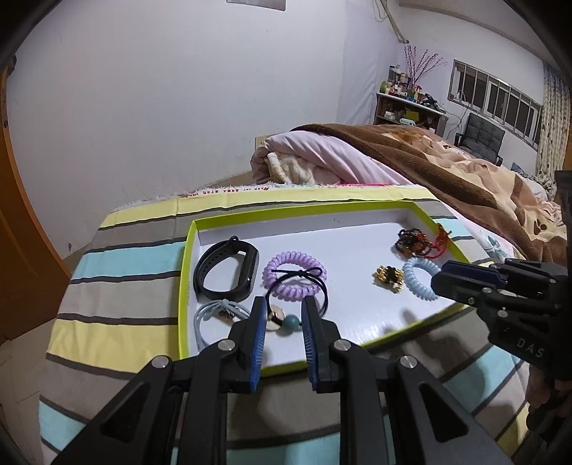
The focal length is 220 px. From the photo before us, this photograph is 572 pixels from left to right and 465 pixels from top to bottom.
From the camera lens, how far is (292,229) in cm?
24.4

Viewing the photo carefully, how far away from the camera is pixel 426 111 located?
5.091ft

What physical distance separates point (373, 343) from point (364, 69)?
2204 millimetres

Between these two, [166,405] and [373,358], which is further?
[373,358]

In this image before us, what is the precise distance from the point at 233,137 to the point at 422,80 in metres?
2.194

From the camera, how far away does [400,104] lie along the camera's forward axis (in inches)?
68.77

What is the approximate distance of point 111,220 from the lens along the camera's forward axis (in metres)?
0.260

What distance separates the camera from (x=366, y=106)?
1.722m

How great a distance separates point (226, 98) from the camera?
94.8 centimetres

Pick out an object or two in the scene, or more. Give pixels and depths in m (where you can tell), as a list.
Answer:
- light blue coil tie (418, 278)
- teal bead (290, 322): 0.156 m
- green-rimmed white tray (358, 211): 0.252 m
- purple coil tie (295, 277)
- pale blue hair tie (218, 315)
- black wristband (225, 274): 0.200 m

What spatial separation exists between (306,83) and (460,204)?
4.145ft

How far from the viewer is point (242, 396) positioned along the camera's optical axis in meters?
0.122

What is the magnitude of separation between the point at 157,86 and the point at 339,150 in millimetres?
883

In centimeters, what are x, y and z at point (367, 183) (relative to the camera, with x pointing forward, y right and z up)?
(45.6, 19.1, 14.0)

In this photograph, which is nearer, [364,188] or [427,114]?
[364,188]

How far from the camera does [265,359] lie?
14.3cm

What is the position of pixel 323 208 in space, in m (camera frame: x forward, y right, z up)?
(0.239, 0.045, 0.042)

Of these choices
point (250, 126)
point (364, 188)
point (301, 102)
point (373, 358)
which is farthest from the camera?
point (301, 102)
